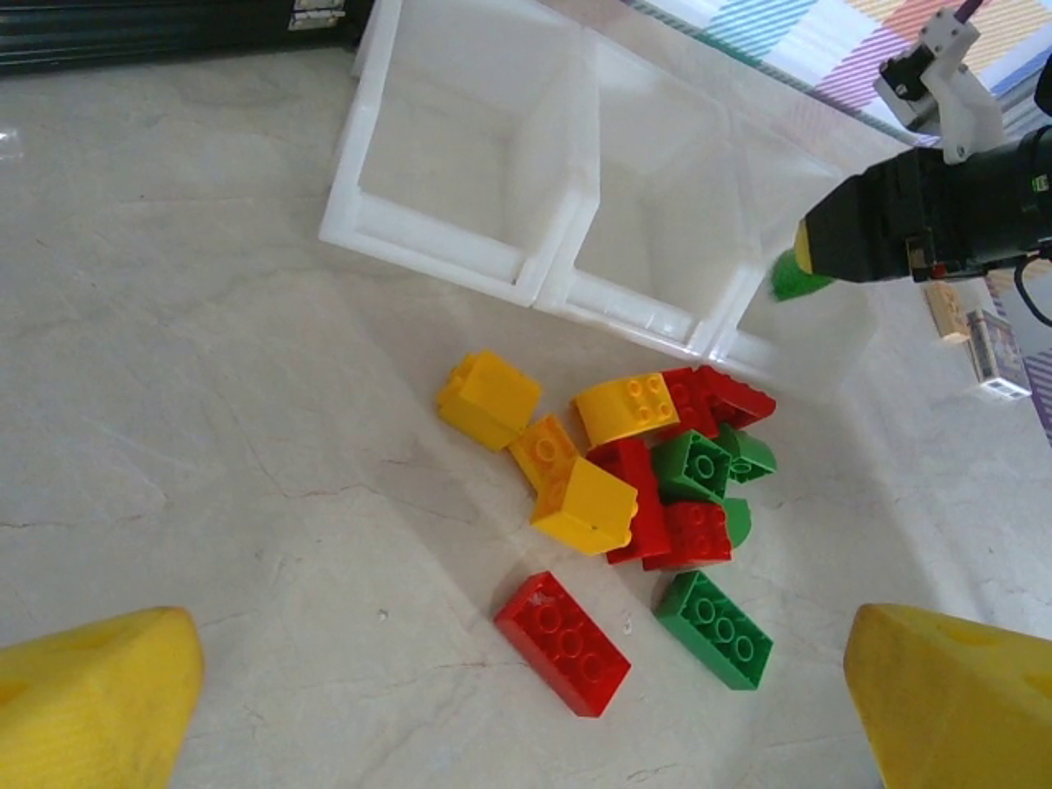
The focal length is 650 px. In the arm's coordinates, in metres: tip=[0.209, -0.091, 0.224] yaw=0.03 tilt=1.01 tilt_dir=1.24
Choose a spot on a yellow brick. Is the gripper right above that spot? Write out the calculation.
Yellow brick: at (487, 398)
Going straight down, the gripper lands at: (264, 686)
Gap right in the image ≈ 0.081 m
Gap up in the image ≈ 0.133 m
Image right, in the arm's axes = (cos(yaw), sin(yaw)) = (cos(0.03), sin(0.03)) = (1.000, 0.030)
Image up, in the arm's axes = (-sin(yaw), cos(yaw)) = (-0.030, 1.000)
Move = gap right · image right + gap up · image up = 0.081 · (1.000, 0.030) + 0.133 · (-0.030, 1.000) = (0.077, 0.135) m
New position = tip + move = (0.209, -0.091) + (0.077, 0.135) = (0.286, 0.044) m
Distance to move = √(0.077² + 0.135²) = 0.155 m
Lined up (within 0.02 m)? 0.155 ≥ 0.02, so no
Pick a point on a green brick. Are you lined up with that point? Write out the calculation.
Green brick: at (707, 623)
Going straight down, the gripper lands at: (264, 686)
Gap right in the image ≈ 0.226 m
Gap up in the image ≈ 0.034 m
Image right, in the arm's axes = (cos(yaw), sin(yaw)) = (cos(0.03), sin(0.03)) = (1.000, 0.030)
Image up, in the arm's axes = (-sin(yaw), cos(yaw)) = (-0.030, 1.000)
Move = gap right · image right + gap up · image up = 0.226 · (1.000, 0.030) + 0.034 · (-0.030, 1.000) = (0.225, 0.041) m
New position = tip + move = (0.209, -0.091) + (0.225, 0.041) = (0.434, -0.050) m
Distance to move = √(0.225² + 0.041²) = 0.229 m
Lined up (within 0.02 m)? 0.229 ≥ 0.02, so no
